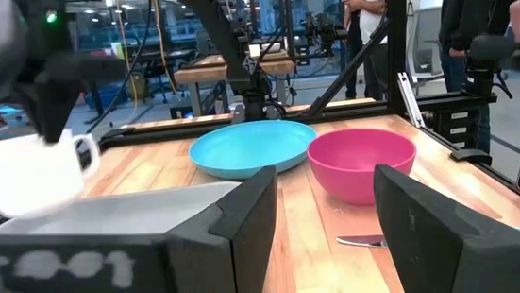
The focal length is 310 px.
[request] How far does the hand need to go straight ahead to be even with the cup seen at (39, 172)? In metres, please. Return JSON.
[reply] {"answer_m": 0.213}
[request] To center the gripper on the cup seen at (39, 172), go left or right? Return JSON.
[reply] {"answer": "left"}
